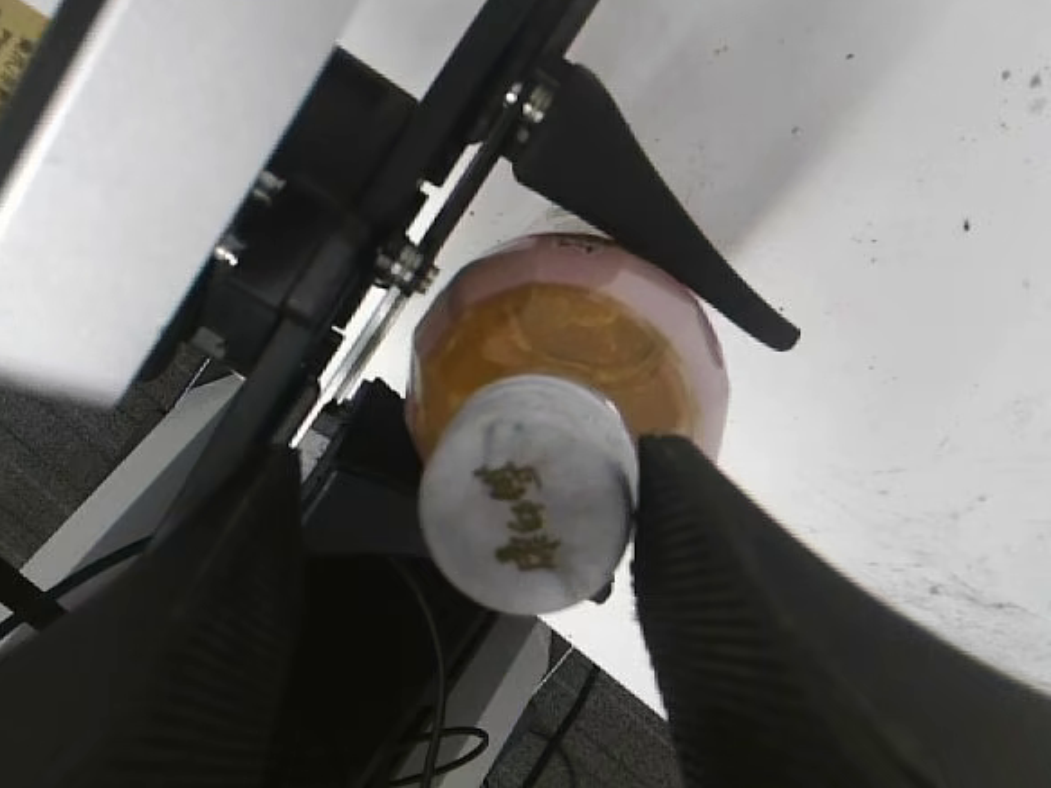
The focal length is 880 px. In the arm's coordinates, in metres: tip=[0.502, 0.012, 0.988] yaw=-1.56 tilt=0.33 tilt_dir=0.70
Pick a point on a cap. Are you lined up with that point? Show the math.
Cap: pixel (529, 493)
Spot straight below the gripper: (471, 504)
Gap right in the picture ≈ 0.008 m
Gap up in the picture ≈ 0.003 m
Picture right, in the arm's axes = (cos(yaw), sin(yaw)) = (cos(-1.56), sin(-1.56)) = (0.011, -1.000)
Picture up, in the arm's axes = (-sin(yaw), cos(yaw)) = (1.000, 0.011)
Move = gap right × picture right + gap up × picture up = 0.008 × (0.011, -1.000) + 0.003 × (1.000, 0.011) = (0.003, -0.008) m
Target = tip + move = (0.502, 0.012) + (0.003, -0.008) = (0.505, 0.004) m
Length of the move = √(0.003² + (-0.008)²) = 0.009 m
Lined up (within 0.02 m)? 0.009 < 0.02, so yes
